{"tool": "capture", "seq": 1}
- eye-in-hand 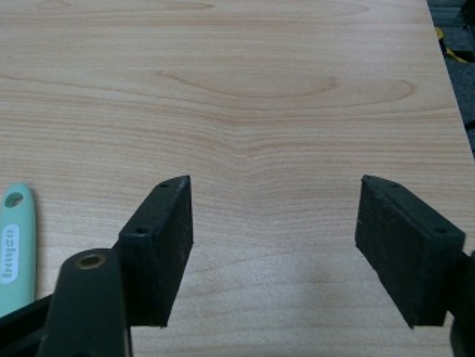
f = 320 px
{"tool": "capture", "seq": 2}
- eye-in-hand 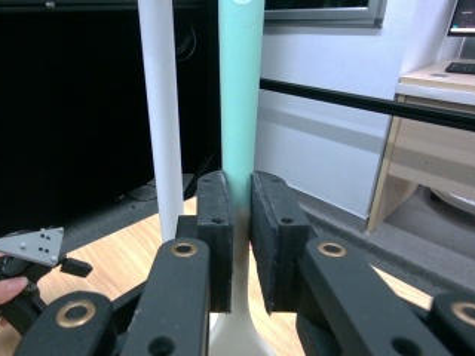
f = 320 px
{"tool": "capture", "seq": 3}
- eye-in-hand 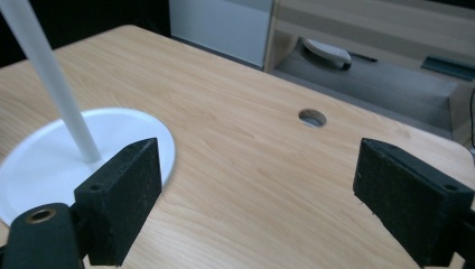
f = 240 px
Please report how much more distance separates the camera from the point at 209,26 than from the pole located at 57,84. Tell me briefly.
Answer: About 1.432 metres.
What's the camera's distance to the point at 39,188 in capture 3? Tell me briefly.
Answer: Depth: 0.278 metres.
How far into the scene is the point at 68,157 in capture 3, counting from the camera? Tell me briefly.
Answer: The camera is 0.314 metres from the point at 68,157 in capture 3.
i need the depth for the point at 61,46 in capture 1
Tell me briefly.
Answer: The depth is 0.192 metres.
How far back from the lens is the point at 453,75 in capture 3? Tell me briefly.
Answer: Estimated at 1.151 metres.
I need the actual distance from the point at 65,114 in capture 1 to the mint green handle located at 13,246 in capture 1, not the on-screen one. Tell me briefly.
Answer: Estimated: 0.070 metres.
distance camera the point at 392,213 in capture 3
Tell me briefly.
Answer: Roughly 0.079 metres.
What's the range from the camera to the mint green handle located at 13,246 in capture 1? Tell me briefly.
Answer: That's 0.133 metres.
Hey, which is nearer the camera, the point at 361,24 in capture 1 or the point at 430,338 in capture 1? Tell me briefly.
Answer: The point at 430,338 in capture 1 is nearer.
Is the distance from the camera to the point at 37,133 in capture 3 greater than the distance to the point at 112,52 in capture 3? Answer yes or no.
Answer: No
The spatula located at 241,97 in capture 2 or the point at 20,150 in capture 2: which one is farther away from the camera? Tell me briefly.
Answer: Farther: the point at 20,150 in capture 2
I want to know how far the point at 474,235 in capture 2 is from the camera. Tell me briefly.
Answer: It's roughly 1.695 metres from the lens.
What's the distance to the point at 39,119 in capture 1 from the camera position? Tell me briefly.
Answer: It's roughly 0.169 metres from the lens.
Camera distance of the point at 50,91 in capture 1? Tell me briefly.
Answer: Estimated at 0.177 metres.
